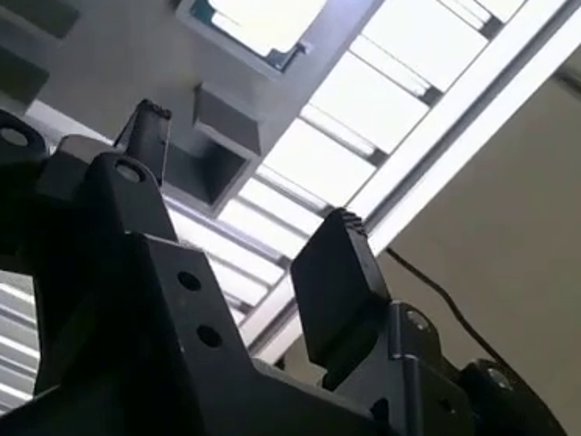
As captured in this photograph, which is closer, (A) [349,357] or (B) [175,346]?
(B) [175,346]

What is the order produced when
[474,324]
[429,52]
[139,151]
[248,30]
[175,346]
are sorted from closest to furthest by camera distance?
[175,346]
[139,151]
[248,30]
[429,52]
[474,324]

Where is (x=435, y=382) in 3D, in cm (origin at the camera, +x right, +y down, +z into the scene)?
(2.2, 2.6, 9.9)

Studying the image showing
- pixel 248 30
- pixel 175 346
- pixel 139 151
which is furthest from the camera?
pixel 248 30

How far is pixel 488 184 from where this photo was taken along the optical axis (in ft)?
4.391

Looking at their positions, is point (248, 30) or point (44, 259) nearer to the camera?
point (44, 259)

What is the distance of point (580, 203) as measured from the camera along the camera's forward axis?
138.4 centimetres

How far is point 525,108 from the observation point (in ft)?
4.104

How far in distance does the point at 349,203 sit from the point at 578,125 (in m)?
1.103

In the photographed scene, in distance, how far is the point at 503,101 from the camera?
0.308 m

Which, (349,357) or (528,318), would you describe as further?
(528,318)

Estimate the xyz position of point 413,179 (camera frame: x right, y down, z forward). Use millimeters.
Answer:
(63, -20, 330)

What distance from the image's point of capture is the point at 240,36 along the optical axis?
25.8 cm

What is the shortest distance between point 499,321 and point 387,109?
1.373 meters

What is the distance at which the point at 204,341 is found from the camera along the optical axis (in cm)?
8.0

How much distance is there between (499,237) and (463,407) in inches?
54.65

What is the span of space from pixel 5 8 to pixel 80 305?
171 mm

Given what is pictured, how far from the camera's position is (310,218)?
1.104 feet

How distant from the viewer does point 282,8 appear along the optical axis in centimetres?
25.2

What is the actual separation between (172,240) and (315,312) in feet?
0.188

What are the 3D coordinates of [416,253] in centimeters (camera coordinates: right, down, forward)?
(28.0, 7.8, 142.3)

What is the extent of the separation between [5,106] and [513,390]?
214mm

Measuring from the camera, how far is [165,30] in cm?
26.5
